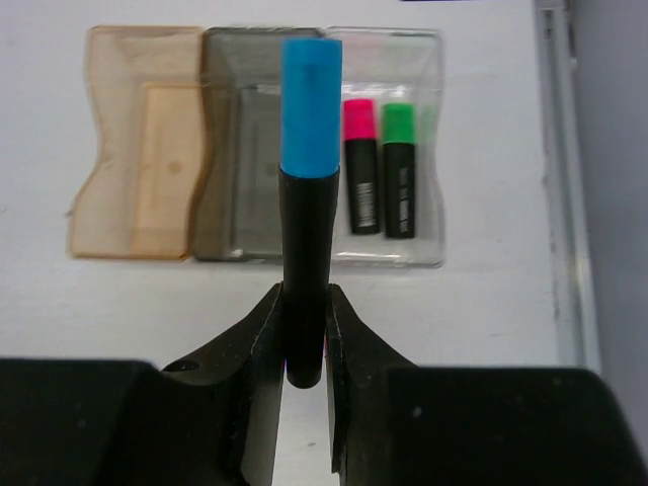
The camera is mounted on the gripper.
Q1. Estimate the real-world distance between the blue-capped highlighter near (309, 171) and the green-capped highlighter near (399, 171).
A) 0.303 m
B) 0.151 m
C) 0.428 m
D) 0.214 m
A1. D

Q2. Measure how far pixel (610, 299) and the pink-capped highlighter near (360, 171) are from each other.
A) 0.080 m
B) 0.230 m
C) 0.161 m
D) 0.113 m
A2. B

Q3. distance from camera to the pink-capped highlighter near (360, 171)?
A) 0.146 m
B) 0.301 m
A3. B

Q4. Has pixel (357, 105) got more than 0.1 m of space between it and the camera?
A) Yes
B) No
A4. A

Q5. The green-capped highlighter near (399, 171) is less than 0.1 m from camera, true?
A) Yes
B) No
A5. B

